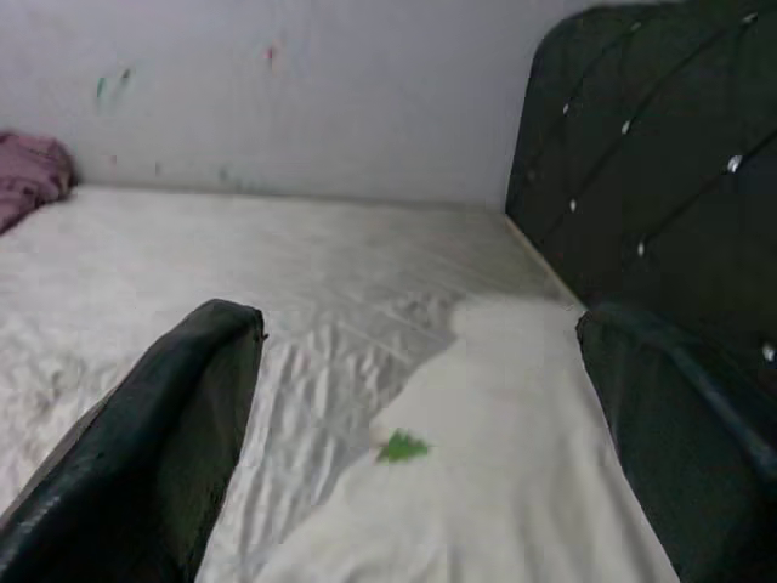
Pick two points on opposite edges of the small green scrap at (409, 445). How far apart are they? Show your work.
Physical size ≈ 4.0 cm
Endpoints: (384, 445), (427, 445)
Size in the image = 427 − 384 = 43 px
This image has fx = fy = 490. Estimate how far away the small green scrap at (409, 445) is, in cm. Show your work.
Distance from the camera = focal length × physical size / size in the image = 490 × 4.0 / 43 = 45.6 cm
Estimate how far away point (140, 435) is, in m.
0.06
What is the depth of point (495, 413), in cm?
45.9
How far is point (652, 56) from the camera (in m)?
0.79
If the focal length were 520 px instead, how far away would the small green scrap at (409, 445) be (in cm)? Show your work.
Distance from the camera = focal length × physical size / size in the image = 520 × 4.0 / 43 = 48.4 cm
